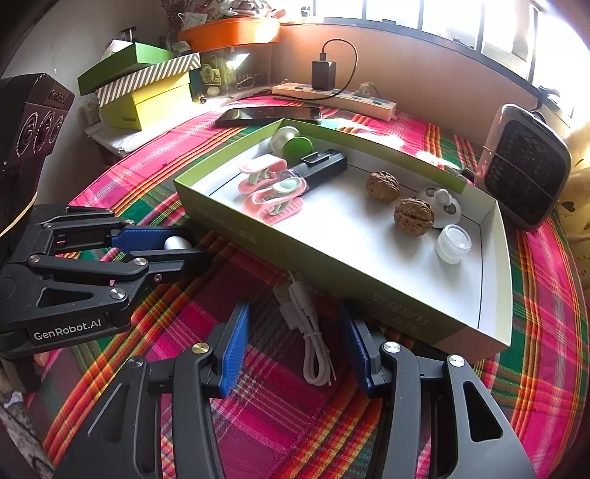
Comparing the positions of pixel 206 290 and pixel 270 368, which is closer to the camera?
pixel 270 368

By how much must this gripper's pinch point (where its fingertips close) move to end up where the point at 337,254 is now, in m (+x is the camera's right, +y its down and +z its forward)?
(0.028, -0.032, 0.020)

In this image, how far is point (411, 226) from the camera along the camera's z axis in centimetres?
14.7

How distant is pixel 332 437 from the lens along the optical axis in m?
0.081

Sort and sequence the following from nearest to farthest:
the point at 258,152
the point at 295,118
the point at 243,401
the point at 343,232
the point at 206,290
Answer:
the point at 243,401
the point at 206,290
the point at 343,232
the point at 258,152
the point at 295,118

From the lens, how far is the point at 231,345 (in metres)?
0.080

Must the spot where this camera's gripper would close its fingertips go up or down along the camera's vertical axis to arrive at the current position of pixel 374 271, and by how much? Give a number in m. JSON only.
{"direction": "up", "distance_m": 0.021}

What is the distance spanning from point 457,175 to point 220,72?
22.08 inches

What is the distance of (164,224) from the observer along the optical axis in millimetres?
171

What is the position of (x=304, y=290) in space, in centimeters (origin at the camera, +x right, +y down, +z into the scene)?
(0.6, 2.4, 12.5)

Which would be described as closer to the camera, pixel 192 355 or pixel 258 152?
pixel 192 355

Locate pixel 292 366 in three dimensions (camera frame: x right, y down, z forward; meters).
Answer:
(0.000, 0.062, 0.106)

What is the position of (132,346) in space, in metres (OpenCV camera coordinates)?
(-0.100, 0.062, 0.106)

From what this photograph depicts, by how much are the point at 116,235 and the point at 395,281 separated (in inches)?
7.14

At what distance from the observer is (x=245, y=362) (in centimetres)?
10.7

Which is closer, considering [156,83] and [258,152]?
[258,152]

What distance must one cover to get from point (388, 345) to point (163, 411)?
0.391 feet

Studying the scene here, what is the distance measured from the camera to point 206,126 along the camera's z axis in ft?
1.003

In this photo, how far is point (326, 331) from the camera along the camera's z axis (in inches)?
4.66

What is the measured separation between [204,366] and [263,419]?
4.9 cm

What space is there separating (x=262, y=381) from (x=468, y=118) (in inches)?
22.77

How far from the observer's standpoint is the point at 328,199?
0.184m

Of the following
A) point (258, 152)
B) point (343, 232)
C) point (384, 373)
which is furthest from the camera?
point (258, 152)

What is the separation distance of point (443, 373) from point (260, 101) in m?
0.497

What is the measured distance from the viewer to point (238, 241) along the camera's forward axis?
0.480 ft

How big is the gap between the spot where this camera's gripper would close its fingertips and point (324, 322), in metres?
0.019

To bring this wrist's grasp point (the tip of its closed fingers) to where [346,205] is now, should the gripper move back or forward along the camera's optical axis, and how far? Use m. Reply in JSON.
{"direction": "forward", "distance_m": 0.050}
